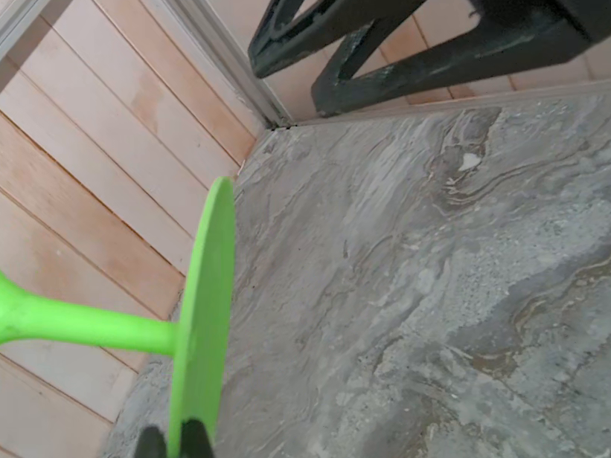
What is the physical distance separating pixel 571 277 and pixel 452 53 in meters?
0.34

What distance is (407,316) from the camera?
1.654ft

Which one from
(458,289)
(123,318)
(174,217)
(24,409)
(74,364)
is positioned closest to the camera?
(123,318)

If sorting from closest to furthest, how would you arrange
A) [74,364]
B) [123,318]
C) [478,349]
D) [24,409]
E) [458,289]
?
1. [123,318]
2. [478,349]
3. [458,289]
4. [24,409]
5. [74,364]

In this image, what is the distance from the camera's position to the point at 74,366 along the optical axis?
58.7 cm

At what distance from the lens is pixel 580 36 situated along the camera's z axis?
0.502 ft

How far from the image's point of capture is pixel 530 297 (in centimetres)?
46.6

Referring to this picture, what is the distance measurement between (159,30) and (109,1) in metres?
0.08

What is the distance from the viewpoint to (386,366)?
1.600 feet

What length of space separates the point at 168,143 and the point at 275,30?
530 mm

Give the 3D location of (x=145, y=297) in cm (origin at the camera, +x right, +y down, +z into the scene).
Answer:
(-21.8, 8.8, 65.8)

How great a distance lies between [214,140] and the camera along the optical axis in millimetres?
722

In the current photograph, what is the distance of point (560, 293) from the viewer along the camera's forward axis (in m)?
0.46

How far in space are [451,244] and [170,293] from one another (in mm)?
365

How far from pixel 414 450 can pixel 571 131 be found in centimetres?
30.2

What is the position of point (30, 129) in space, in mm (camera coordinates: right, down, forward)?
(-316, -105, 514)

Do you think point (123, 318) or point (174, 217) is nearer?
point (123, 318)

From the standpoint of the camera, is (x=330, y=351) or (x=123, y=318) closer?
(x=123, y=318)

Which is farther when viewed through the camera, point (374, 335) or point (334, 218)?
point (334, 218)

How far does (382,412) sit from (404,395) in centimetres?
2.2

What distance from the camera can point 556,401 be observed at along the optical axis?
42.0 centimetres

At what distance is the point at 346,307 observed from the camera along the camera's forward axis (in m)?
0.54

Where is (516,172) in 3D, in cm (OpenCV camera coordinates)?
(18.5, -5.4, 53.2)
